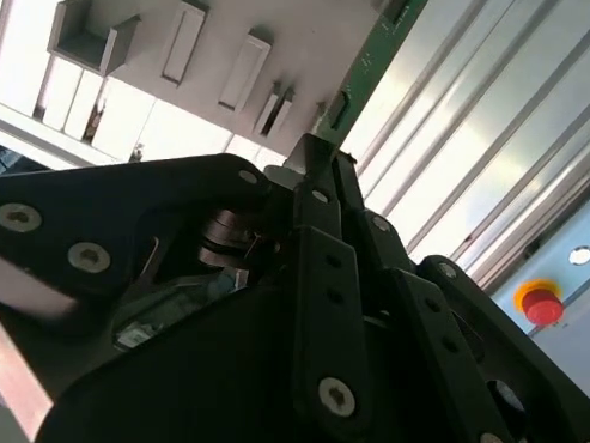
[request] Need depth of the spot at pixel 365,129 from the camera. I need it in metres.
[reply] 0.358 m
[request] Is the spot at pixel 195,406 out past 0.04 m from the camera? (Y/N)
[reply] Y
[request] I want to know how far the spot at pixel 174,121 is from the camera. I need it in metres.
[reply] 0.359 m
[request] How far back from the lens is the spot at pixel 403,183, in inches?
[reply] 15.1 in
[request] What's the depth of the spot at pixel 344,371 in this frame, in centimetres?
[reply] 7.1 cm
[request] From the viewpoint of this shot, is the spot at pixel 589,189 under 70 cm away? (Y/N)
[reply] Y
